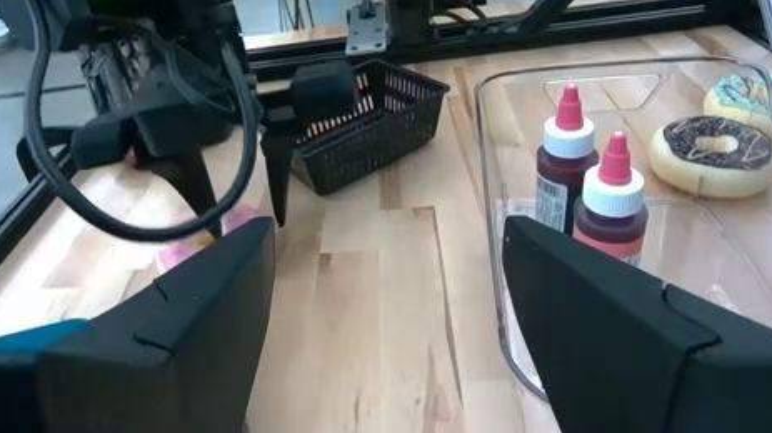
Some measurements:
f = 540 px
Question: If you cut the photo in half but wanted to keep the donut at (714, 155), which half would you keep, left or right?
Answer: Right.

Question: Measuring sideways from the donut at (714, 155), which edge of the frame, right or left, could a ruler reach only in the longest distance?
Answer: Left.

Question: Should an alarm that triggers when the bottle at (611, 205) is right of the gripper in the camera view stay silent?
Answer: No.

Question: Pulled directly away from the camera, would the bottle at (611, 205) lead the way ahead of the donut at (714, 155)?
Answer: No.

